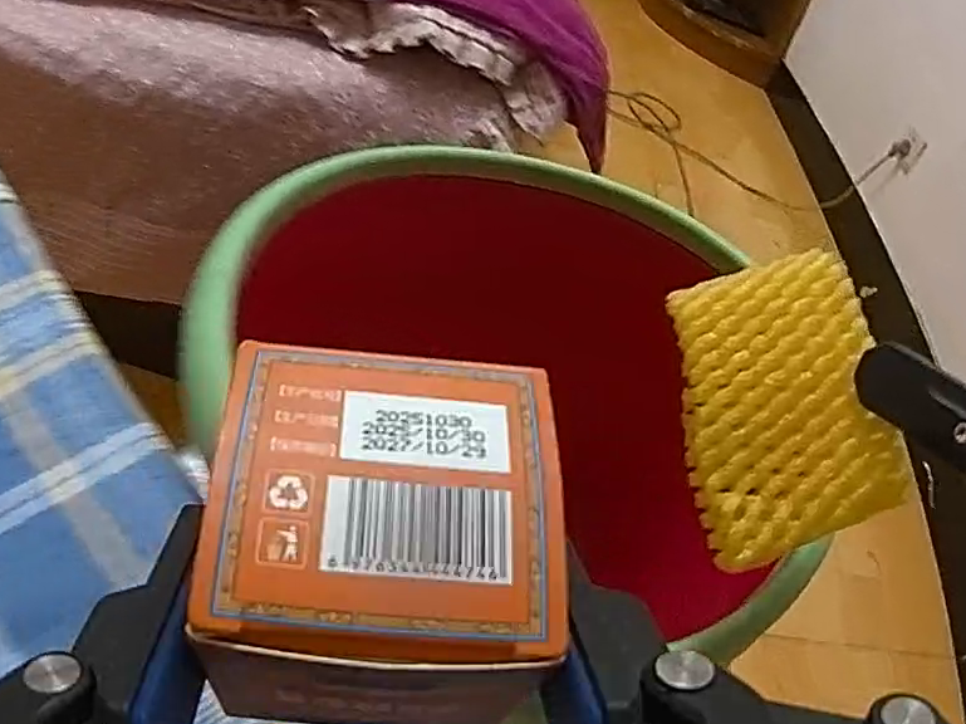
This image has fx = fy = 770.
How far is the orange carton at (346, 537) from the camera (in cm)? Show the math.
Real size ≈ 4.4 cm
Edges: (202, 523), (564, 559)
Size in pixels = √((564 − 202)² + (559 − 523)²) = 364 px
Distance = focal length × real size / size in pixels = 770 × 4.4 / 364 = 9.3 cm
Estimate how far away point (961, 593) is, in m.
0.886
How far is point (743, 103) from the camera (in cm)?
199.0
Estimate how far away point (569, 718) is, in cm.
8.2
